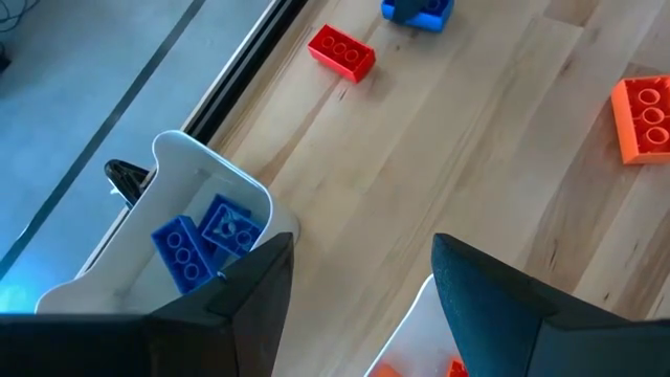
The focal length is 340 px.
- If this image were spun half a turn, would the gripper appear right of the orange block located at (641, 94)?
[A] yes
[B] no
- [A] yes
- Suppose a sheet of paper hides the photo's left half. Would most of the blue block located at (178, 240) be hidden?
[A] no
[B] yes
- [B] yes
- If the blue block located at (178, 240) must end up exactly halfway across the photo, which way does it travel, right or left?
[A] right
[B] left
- [A] right
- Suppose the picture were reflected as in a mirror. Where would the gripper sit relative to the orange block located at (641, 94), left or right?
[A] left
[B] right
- [B] right
